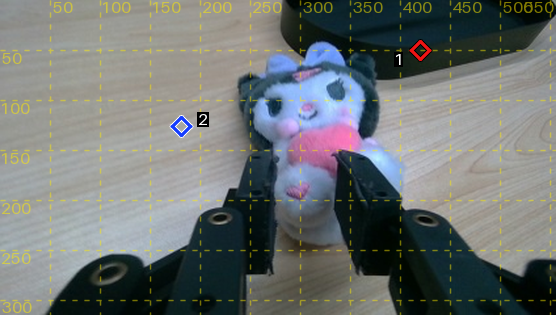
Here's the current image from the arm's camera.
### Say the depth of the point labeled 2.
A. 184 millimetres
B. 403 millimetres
A. 184 millimetres

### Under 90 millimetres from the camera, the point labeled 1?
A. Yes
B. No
B. No

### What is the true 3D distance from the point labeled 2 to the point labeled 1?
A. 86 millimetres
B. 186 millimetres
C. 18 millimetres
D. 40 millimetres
B. 186 millimetres

